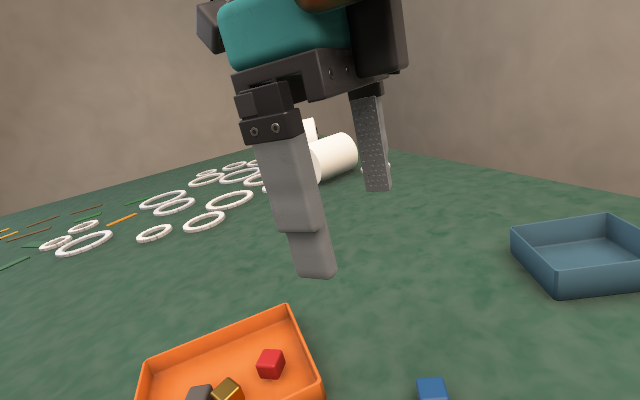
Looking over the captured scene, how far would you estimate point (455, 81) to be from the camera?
297.9 cm

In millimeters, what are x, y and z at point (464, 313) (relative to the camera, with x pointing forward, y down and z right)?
(537, 190, 241)

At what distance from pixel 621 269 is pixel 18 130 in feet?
15.027

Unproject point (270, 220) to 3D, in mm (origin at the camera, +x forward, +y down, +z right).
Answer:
(1137, 72, -175)

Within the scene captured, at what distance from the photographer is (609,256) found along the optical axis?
0.581 meters

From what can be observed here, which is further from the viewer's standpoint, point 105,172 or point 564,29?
point 105,172

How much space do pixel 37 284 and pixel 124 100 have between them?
120.29 inches

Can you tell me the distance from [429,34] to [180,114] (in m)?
2.813

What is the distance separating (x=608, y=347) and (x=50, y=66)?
4459 millimetres

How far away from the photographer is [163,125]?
3.703m

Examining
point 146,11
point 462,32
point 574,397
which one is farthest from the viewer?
point 146,11

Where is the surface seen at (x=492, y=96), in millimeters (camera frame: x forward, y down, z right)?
(2654, -854, 1423)

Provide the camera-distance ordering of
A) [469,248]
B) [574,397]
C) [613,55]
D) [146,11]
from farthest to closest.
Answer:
[146,11] → [613,55] → [469,248] → [574,397]

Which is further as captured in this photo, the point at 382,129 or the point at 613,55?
the point at 613,55

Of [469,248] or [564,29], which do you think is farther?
[564,29]

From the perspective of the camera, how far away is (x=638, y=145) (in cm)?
184.1

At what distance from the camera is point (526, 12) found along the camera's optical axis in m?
2.190

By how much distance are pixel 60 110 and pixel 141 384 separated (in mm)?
3943

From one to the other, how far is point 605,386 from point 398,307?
0.284 m

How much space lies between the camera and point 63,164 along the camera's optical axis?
137.10 inches

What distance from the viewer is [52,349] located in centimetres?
70.3

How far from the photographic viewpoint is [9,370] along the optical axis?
66.8 centimetres

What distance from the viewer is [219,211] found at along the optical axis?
4.295 feet
